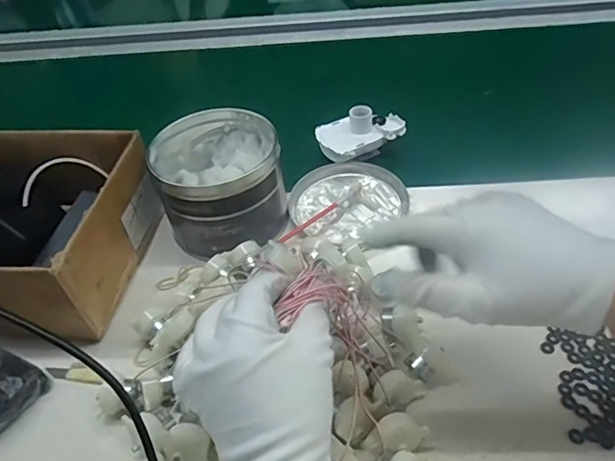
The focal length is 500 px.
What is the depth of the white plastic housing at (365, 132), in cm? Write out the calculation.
Edge pixels: (324, 155), (397, 114)
Actual size: about 10.3 cm
Size in pixels = sqrt((397 - 324)^2 + (155 - 114)^2) = 84 px
Distance from the camera = focal length * actual size / size in pixels = 500 * 10.3 / 84 = 61.3 cm
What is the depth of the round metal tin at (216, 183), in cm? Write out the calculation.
Edge pixels: (195, 112), (232, 249)
Actual size: about 14.8 cm
Size in pixels = sqrt((232 - 195)^2 + (249 - 112)^2) = 142 px
Distance from the camera = focal length * actual size / size in pixels = 500 * 14.8 / 142 = 52.1 cm
